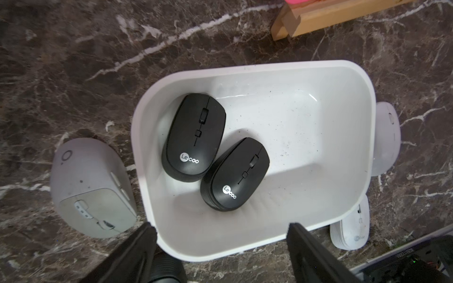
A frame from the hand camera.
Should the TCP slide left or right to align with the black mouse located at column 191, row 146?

Left, judging by the image.

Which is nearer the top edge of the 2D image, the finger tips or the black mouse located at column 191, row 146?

The black mouse located at column 191, row 146 is closer to the top edge than the finger tips.

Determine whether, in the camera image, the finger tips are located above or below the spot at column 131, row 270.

The finger tips appear above the spot at column 131, row 270 in the camera image.

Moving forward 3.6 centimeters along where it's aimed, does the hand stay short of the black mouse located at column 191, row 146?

Yes.

